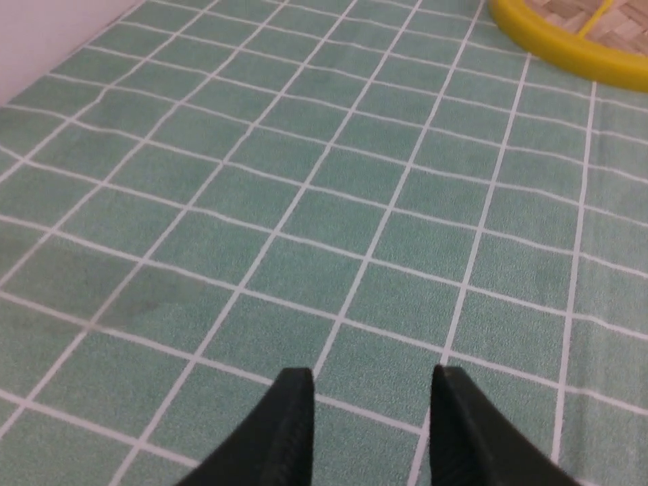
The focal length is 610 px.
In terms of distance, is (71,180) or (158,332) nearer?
(158,332)

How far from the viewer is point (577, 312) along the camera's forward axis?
0.28 m

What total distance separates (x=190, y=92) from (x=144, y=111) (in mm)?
34

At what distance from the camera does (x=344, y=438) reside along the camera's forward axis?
9.07 inches

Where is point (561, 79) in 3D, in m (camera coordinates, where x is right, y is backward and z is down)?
(0.168, -0.426, -0.115)

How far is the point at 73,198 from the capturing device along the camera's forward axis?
0.32 m

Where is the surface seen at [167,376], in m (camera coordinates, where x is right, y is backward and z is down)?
(-0.062, -0.247, 0.054)

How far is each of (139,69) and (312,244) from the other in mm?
196

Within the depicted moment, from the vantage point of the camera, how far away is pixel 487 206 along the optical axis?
0.33 m

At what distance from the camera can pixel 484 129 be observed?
37.9cm

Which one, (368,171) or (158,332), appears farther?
(368,171)

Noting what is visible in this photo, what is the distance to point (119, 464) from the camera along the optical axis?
22.1 cm

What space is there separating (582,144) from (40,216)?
0.31m

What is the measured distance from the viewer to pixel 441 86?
0.41 meters

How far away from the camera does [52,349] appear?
254 millimetres

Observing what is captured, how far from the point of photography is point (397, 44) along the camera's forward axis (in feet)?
1.49

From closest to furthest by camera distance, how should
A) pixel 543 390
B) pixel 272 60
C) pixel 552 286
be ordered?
1. pixel 543 390
2. pixel 552 286
3. pixel 272 60

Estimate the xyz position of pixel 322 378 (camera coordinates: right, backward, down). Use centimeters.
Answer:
(-0.1, -24.9, 5.5)

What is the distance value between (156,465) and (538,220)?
0.727 feet

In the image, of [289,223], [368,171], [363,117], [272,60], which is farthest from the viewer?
[272,60]

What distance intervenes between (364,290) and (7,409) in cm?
15.1

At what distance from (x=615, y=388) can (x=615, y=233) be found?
9.9cm
